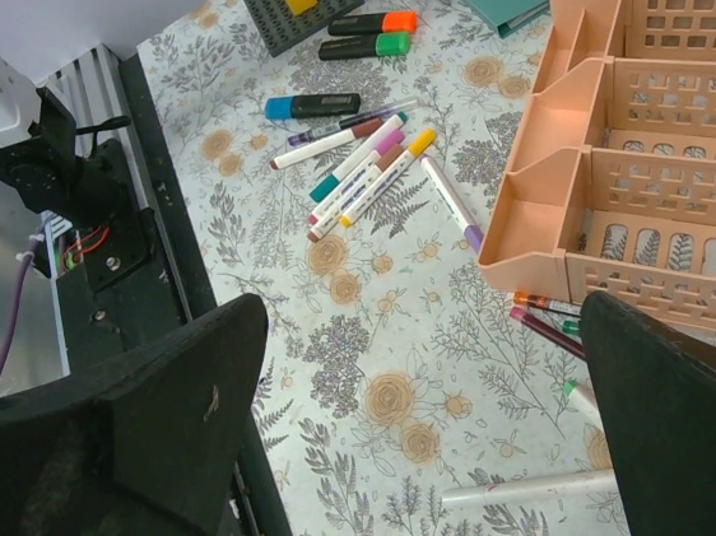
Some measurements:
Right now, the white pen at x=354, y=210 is 36.5 centimeters from the gripper tips.
